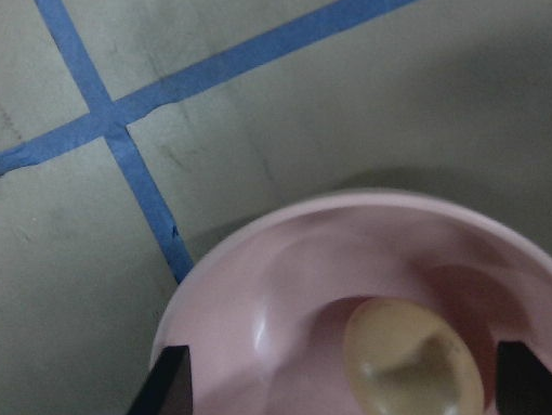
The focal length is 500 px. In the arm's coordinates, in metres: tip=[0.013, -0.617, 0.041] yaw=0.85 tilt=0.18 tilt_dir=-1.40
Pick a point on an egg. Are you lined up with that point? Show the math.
Egg: pixel (414, 365)
Where the gripper would land: (342, 304)
Error right in the image ≈ 0.024 m
Error up in the image ≈ -0.007 m
Image right, in the arm's axes = (cos(yaw), sin(yaw)) = (cos(0.85), sin(0.85)) = (0.660, 0.751)
Image up, in the arm's axes = (-sin(yaw), cos(yaw)) = (-0.751, 0.660)
Move = error right × image right + error up × image up = 0.024 × (0.660, 0.751) + (-0.007) × (-0.751, 0.660) = (0.021, 0.013) m
Goal = tip + move = (0.013, -0.617) + (0.021, 0.013) = (0.034, -0.604) m
Length of the move = √(0.021² + 0.013²) = 0.025 m
Lined up (within 0.02 m)? 0.025 ≥ 0.02, so no
